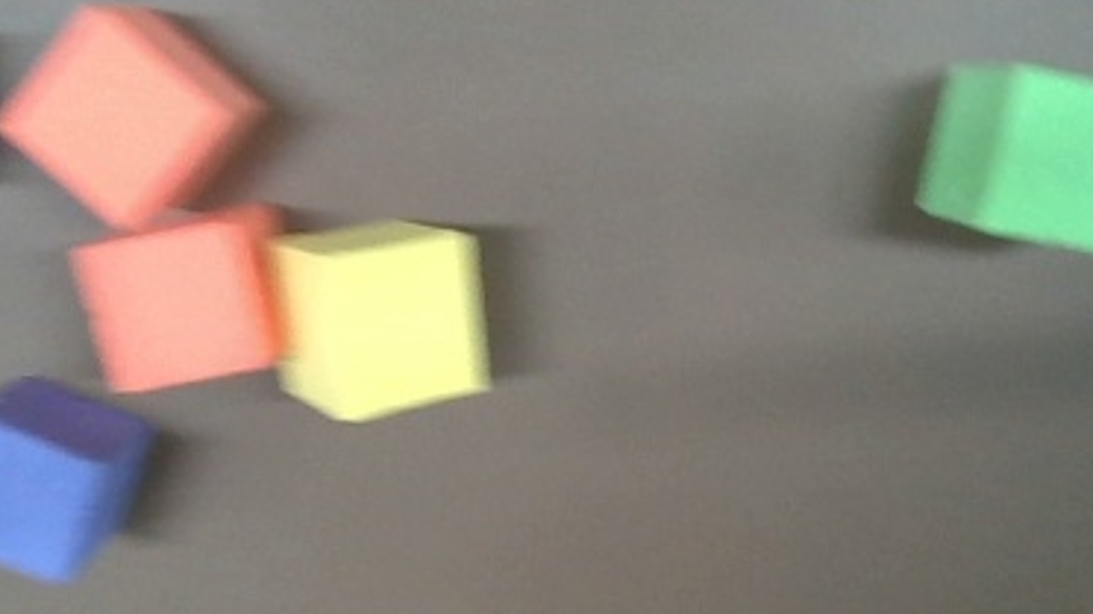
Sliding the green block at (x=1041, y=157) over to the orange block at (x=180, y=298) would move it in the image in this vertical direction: down.
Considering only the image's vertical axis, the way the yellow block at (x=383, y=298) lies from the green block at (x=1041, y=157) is down.
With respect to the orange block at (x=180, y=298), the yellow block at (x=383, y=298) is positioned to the right in the frame.
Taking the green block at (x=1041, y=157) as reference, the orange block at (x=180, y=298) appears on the left side in the photo.
